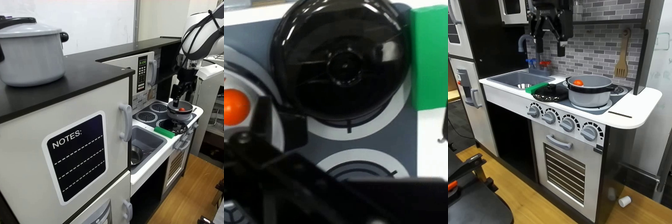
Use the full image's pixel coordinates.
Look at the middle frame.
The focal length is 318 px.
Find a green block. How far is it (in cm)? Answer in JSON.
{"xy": [430, 57], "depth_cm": 26.8}
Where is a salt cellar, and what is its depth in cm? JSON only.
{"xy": [230, 107], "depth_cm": 23.7}
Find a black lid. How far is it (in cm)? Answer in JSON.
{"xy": [344, 51], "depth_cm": 26.5}
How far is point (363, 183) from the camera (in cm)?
9.5
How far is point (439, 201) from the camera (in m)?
0.087
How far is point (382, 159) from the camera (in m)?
0.323
